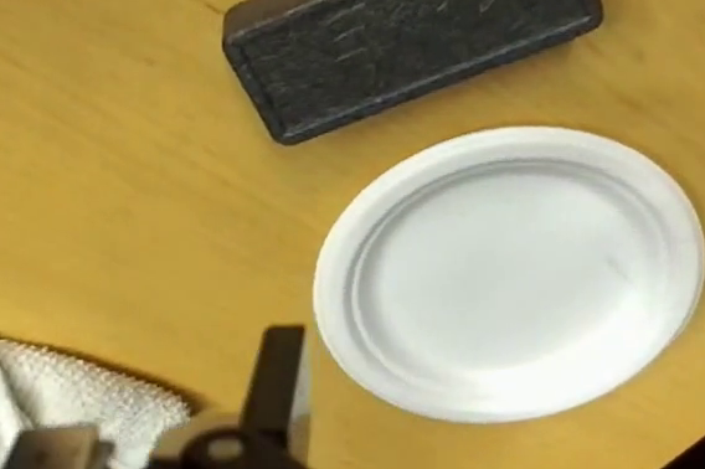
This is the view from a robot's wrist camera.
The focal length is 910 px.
Input: Would you mind estimating how wide the white plate at column 510, row 271 is?
Output: 173 mm
Input: Estimate the camera's range to the white plate at column 510, row 271.
Output: 411 mm
